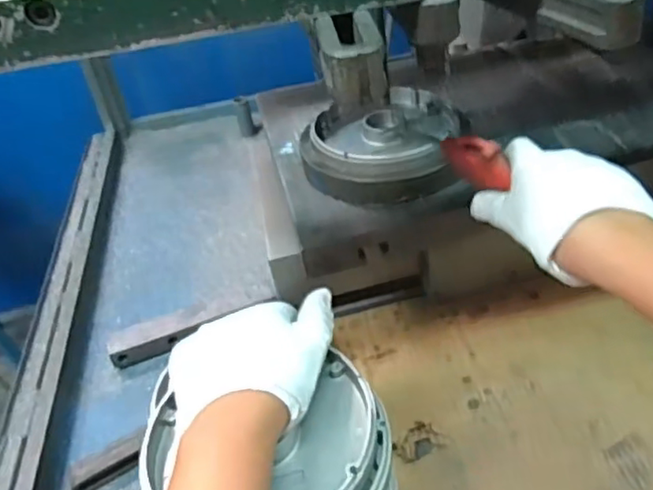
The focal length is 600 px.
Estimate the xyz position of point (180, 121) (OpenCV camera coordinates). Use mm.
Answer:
(-327, -285, 1384)

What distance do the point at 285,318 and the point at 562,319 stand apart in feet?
1.12

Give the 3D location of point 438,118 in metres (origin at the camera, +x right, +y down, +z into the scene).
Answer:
(0.113, -0.127, 0.584)

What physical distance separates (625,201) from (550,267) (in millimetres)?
61

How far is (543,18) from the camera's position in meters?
0.33

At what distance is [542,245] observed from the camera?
36.6cm

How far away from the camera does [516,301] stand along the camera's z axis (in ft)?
2.13

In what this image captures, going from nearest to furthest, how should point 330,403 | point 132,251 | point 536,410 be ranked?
point 330,403 → point 536,410 → point 132,251

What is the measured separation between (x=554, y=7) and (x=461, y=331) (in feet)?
1.24

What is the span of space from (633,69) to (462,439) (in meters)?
0.59

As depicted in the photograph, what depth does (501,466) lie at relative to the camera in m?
0.51

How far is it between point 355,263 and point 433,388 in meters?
0.16

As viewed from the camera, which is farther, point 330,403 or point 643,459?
point 643,459

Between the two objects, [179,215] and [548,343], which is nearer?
[548,343]

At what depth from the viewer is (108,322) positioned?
0.94 metres

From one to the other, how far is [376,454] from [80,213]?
2.884ft

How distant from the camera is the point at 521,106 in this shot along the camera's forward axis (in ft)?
2.10

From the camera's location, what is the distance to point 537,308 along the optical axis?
2.104 ft

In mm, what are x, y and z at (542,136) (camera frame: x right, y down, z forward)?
(216, -109, 578)

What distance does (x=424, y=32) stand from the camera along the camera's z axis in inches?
13.05

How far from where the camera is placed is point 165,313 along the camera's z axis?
2.991ft

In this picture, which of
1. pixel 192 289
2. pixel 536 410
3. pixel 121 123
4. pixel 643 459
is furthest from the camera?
pixel 121 123

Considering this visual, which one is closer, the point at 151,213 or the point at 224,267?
the point at 224,267
